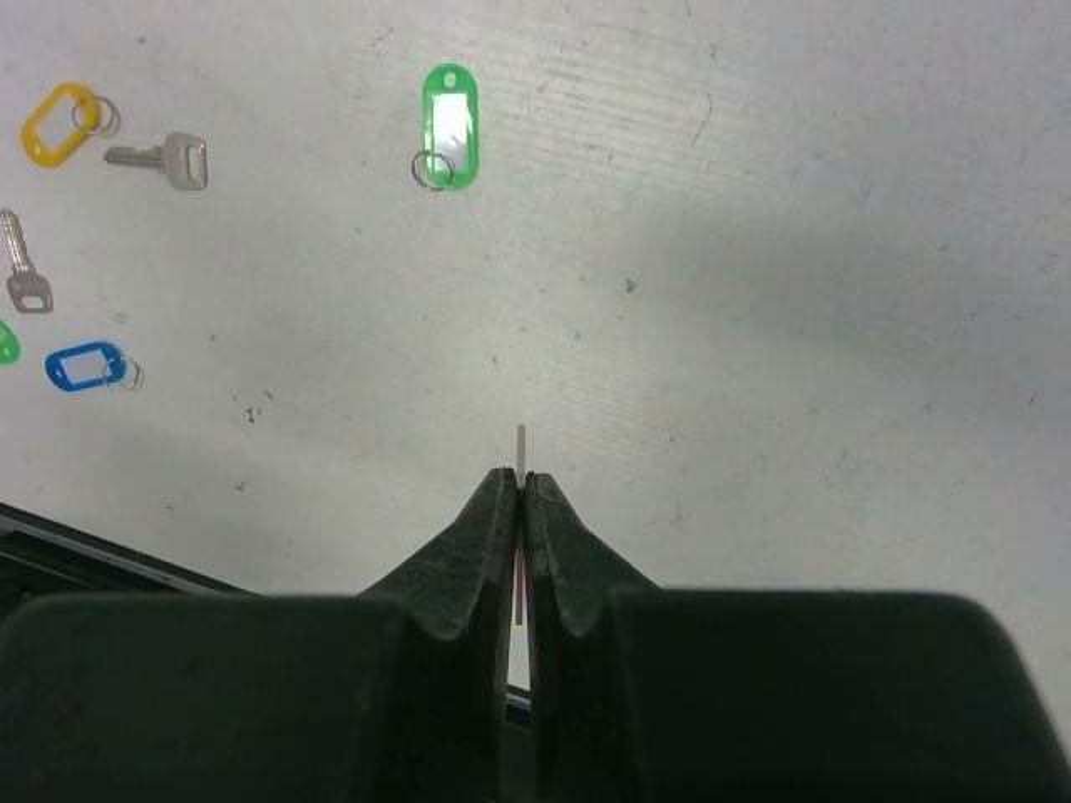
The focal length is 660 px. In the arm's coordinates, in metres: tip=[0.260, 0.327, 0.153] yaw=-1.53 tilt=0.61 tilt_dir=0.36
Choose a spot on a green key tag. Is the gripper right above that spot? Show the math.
Green key tag: pixel (452, 117)
Where the gripper would land: (595, 347)
Offset right in the image ≈ -0.062 m
Offset up in the image ≈ 0.094 m
Image right, in the arm's axes = (cos(yaw), sin(yaw)) = (cos(-1.53), sin(-1.53)) = (0.041, -0.999)
Image up, in the arm's axes = (-sin(yaw), cos(yaw)) = (0.999, 0.041)
Move = offset right × image right + offset up × image up = -0.062 × (0.041, -0.999) + 0.094 × (0.999, 0.041) = (0.091, 0.066) m
New position = tip + move = (0.260, 0.327) + (0.091, 0.066) = (0.351, 0.393) m
Length of the move = √(0.091² + 0.066²) = 0.112 m
Lined up (within 0.02 m)? 0.112 ≥ 0.02, so no
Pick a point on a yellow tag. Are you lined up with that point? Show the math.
Yellow tag: pixel (35, 146)
Where the gripper would land: (595, 347)
Offset right in the image ≈ -0.271 m
Offset up in the image ≈ 0.085 m
Image right, in the arm's axes = (cos(yaw), sin(yaw)) = (cos(-1.53), sin(-1.53)) = (0.041, -0.999)
Image up, in the arm's axes = (-sin(yaw), cos(yaw)) = (0.999, 0.041)
Move = offset right × image right + offset up × image up = -0.271 × (0.041, -0.999) + 0.085 × (0.999, 0.041) = (0.074, 0.274) m
New position = tip + move = (0.260, 0.327) + (0.074, 0.274) = (0.334, 0.601) m
Length of the move = √(0.074² + 0.274²) = 0.284 m
Lined up (within 0.02 m)? 0.284 ≥ 0.02, so no
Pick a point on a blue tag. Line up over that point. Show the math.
Blue tag: pixel (87, 367)
Where the gripper would land: (595, 347)
Offset right in the image ≈ -0.266 m
Offset up in the image ≈ -0.023 m
Image right, in the arm's axes = (cos(yaw), sin(yaw)) = (cos(-1.53), sin(-1.53)) = (0.041, -0.999)
Image up, in the arm's axes = (-sin(yaw), cos(yaw)) = (0.999, 0.041)
Move = offset right × image right + offset up × image up = -0.266 × (0.041, -0.999) + (-0.023) × (0.999, 0.041) = (-0.034, 0.265) m
New position = tip + move = (0.260, 0.327) + (-0.034, 0.265) = (0.226, 0.592) m
Length of the move = √((-0.034)² + 0.265²) = 0.267 m
Lined up before the move (within 0.02 m)? 0.267 ≥ 0.02, so no
